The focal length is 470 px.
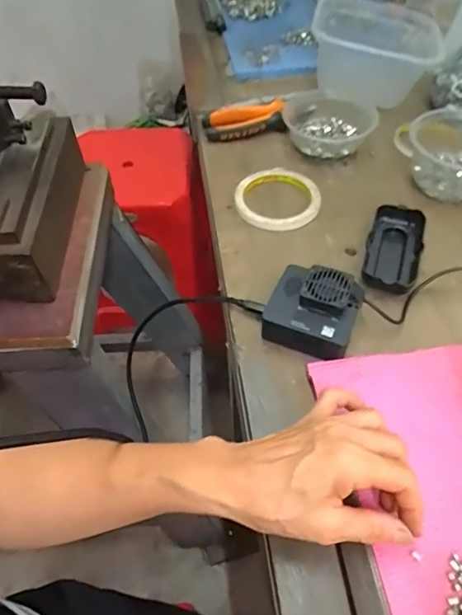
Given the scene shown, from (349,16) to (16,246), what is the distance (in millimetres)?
593

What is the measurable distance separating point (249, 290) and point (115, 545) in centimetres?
70.4

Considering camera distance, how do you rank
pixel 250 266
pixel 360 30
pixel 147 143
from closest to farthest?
pixel 250 266 < pixel 360 30 < pixel 147 143

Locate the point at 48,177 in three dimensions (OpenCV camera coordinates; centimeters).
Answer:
(-20.5, -14.5, 52.2)

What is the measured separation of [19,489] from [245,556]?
30.04 inches

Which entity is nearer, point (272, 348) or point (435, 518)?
point (435, 518)

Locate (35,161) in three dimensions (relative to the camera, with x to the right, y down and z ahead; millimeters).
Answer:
(-210, -157, 499)

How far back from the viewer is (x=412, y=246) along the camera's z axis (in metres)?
0.478

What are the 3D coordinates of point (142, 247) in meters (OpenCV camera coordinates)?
(-0.154, -0.104, 0.810)

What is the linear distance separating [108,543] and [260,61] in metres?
0.912

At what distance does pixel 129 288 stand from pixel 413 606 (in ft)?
2.317

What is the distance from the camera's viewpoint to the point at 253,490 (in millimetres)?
283

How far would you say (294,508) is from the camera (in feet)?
0.906

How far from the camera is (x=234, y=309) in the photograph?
44.9 centimetres

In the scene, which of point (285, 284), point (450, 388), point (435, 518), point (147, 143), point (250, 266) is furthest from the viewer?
point (147, 143)

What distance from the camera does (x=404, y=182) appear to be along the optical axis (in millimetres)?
549

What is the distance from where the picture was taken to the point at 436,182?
0.542 metres

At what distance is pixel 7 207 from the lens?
0.465 meters

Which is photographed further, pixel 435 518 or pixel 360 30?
pixel 360 30

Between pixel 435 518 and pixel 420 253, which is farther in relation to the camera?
pixel 420 253

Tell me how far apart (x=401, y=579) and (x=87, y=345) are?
0.383m

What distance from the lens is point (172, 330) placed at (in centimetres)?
101.9

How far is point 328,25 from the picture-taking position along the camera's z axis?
0.672m
